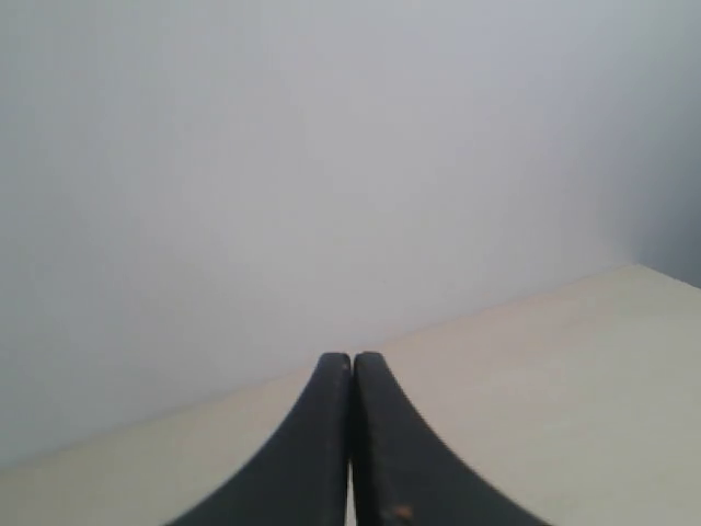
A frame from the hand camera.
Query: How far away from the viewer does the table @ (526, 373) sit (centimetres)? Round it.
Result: 56 cm
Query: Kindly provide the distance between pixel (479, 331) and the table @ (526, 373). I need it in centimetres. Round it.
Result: 11 cm
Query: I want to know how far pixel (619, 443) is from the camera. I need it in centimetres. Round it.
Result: 43 cm
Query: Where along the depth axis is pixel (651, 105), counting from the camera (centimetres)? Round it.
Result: 64 cm
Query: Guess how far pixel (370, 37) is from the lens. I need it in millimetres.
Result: 576 mm
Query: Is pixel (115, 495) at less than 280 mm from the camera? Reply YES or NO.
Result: NO
